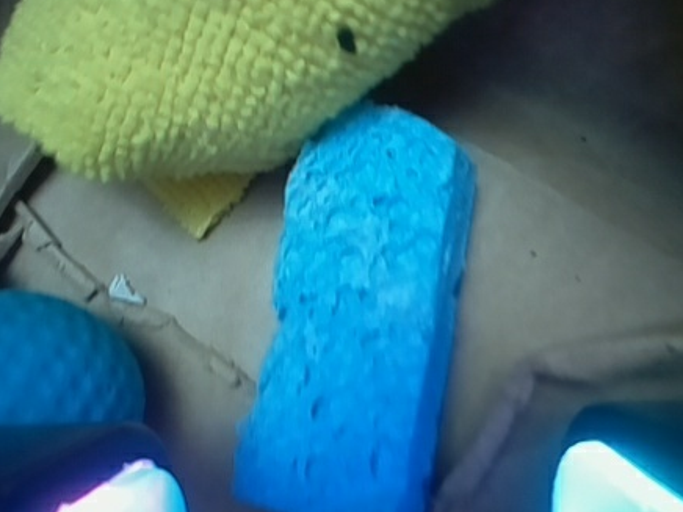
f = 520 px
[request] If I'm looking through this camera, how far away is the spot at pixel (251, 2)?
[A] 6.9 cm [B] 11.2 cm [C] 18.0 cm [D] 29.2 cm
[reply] [A]
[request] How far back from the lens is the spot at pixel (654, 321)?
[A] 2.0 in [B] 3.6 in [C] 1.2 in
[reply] [B]
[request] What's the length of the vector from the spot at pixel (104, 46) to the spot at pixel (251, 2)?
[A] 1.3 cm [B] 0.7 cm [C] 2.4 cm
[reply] [C]
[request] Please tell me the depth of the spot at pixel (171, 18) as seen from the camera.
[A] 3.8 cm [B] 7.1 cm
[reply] [B]
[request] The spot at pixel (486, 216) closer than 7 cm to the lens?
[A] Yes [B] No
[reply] [B]
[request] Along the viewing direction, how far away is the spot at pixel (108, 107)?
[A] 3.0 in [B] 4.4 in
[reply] [A]
